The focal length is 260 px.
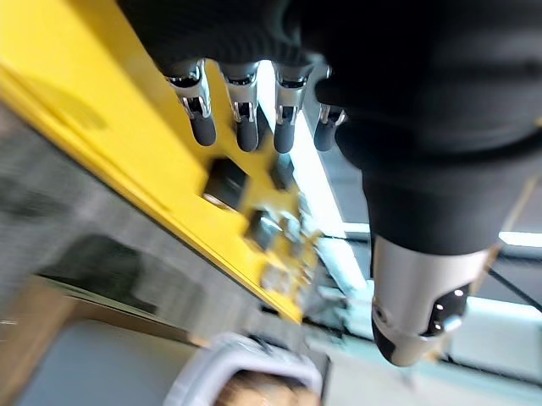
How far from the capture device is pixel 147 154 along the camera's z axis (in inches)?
16.11

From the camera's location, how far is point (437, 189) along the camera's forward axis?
52 mm

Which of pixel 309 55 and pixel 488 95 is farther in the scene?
pixel 309 55

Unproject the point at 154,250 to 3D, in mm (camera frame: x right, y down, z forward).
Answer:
(-316, 105, 655)

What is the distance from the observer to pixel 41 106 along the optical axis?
29.4 centimetres

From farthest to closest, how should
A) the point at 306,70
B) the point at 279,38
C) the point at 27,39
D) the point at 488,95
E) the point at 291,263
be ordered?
1. the point at 291,263
2. the point at 27,39
3. the point at 306,70
4. the point at 279,38
5. the point at 488,95

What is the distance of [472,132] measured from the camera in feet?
0.145

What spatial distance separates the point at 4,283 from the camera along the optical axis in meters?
0.413

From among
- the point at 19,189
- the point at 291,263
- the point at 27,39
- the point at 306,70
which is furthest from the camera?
the point at 291,263

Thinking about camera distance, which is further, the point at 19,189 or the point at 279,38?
the point at 19,189

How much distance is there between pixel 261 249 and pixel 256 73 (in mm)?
620

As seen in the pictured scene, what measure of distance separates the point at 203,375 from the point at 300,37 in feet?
0.908

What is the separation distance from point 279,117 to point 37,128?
0.326m

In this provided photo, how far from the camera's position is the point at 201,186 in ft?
1.670

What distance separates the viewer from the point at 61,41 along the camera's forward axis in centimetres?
30.4

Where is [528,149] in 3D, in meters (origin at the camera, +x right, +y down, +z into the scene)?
(0.044, -0.011, 0.045)

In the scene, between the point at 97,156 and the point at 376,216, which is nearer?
the point at 376,216

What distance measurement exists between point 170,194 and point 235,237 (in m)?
0.207

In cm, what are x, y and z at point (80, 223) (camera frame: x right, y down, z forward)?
(-39.2, 2.7, 50.8)

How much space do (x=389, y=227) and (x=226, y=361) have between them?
255 mm

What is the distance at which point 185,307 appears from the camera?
75.8cm

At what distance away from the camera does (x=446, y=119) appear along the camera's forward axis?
1.73 inches

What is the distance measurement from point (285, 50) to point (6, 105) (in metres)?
0.382
